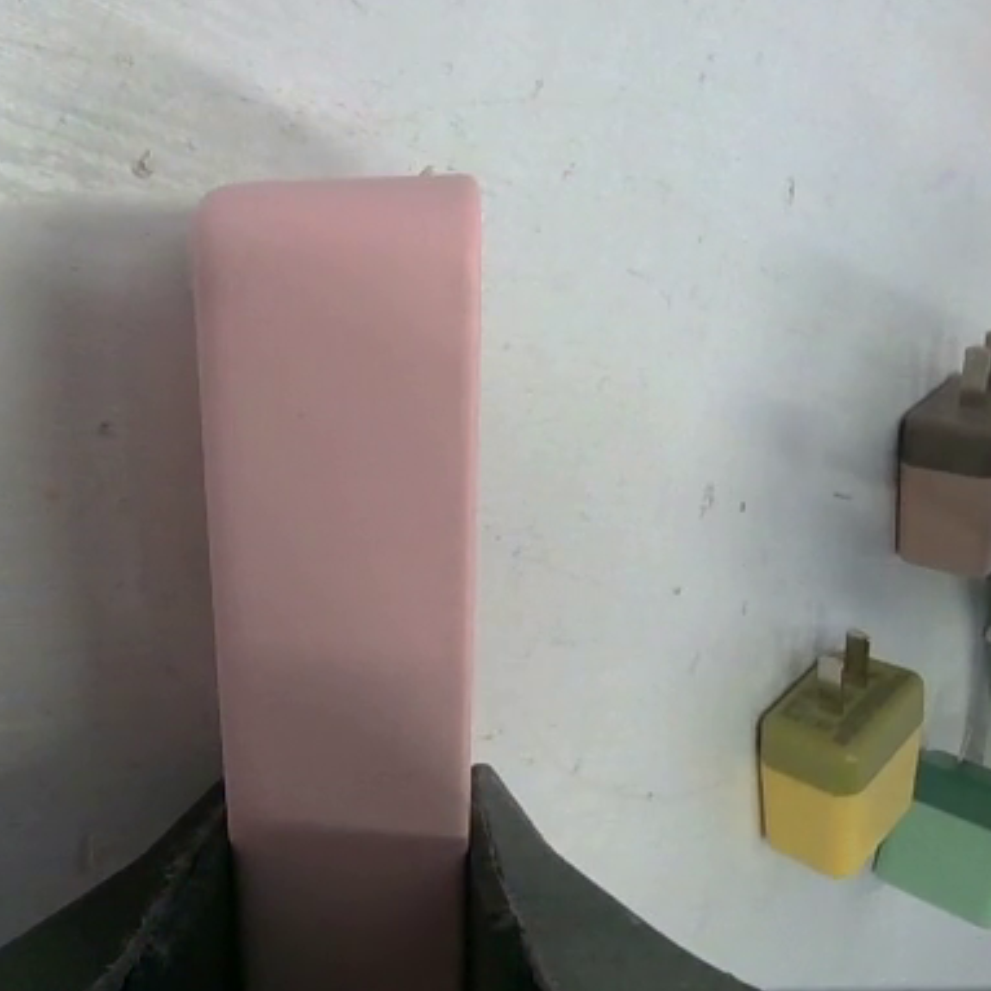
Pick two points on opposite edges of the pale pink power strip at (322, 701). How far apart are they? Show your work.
Real size ≈ 2.5 cm
Edge pixels: (221, 701), (469, 701)
Size in pixels = 469 - 221 = 248 px
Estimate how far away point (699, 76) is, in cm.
17.9
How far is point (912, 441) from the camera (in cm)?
26.4
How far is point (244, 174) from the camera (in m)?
0.126
